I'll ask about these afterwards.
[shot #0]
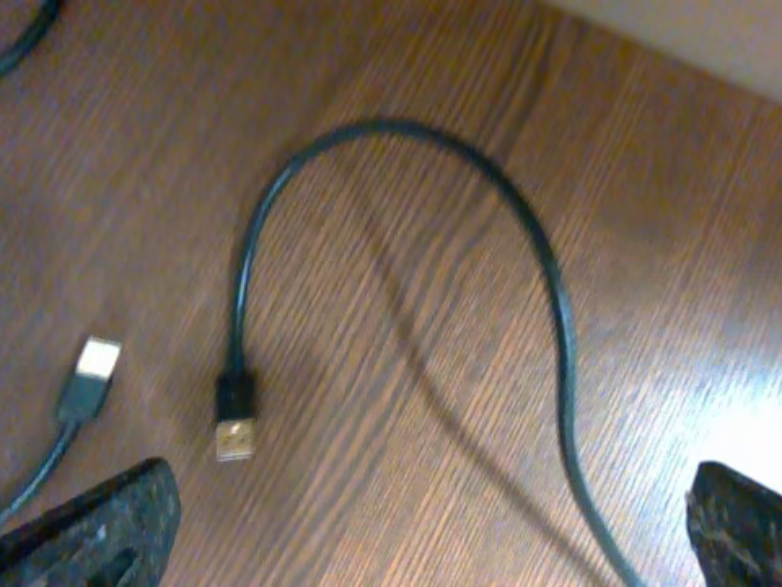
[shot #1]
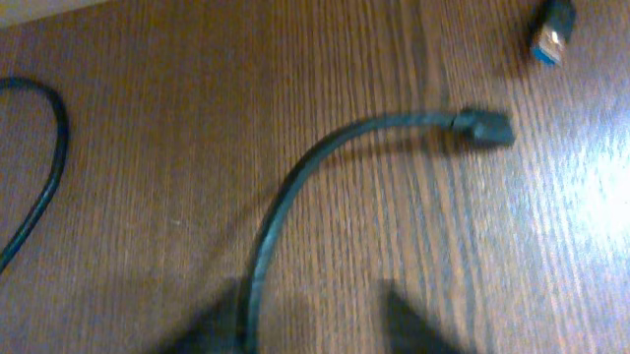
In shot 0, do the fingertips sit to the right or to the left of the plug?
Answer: right
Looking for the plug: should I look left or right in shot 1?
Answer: right
